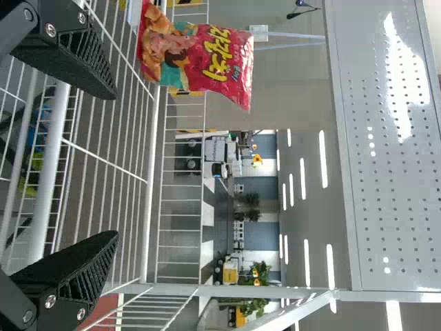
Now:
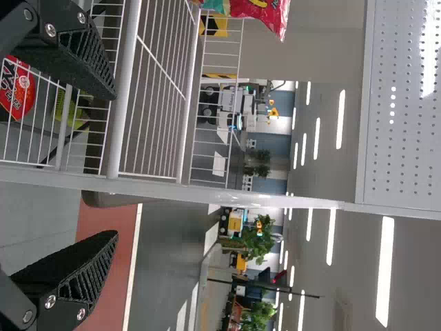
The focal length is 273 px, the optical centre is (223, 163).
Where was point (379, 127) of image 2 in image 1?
[364, 197]
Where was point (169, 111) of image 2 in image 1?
[124, 204]
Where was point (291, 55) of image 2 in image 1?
[266, 106]
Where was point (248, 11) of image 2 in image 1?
[207, 85]
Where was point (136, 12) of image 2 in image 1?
[60, 113]
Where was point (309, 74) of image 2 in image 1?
[286, 122]
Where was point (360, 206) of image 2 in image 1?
[359, 293]
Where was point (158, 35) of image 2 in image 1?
[100, 127]
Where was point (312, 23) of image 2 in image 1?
[282, 77]
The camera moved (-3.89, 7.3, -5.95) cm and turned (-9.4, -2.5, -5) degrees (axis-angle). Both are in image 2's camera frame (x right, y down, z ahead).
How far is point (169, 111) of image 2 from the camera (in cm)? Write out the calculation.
Same point in image 1: (124, 204)
Lens distortion: small
Corrected for the turn = (124, 204) rotated by (9.4, 2.5, 5) degrees = (137, 151)
Shift in y = 151 − 111 = 40 px
Pixels from centre = 151 − 163 = -12 px
Depth = (focal length × move down − pixels from centre × move ahead) ÷ shift = (273 × 7.3 − (-12) × (-5.95)) ÷ 40 = (1992.9 − 71.4) ÷ 40 = 1921.5 ÷ 40 = 48.0 cm
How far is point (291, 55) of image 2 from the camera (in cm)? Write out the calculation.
Same point in image 1: (266, 106)
Lens distortion: small
Corrected for the turn = (266, 106) rotated by (9.4, 2.5, 5) degrees = (288, 61)
Shift in y = 61 − 55 = 6 px, too small to triangulate
Estimated depth ≈ 188.4 cm
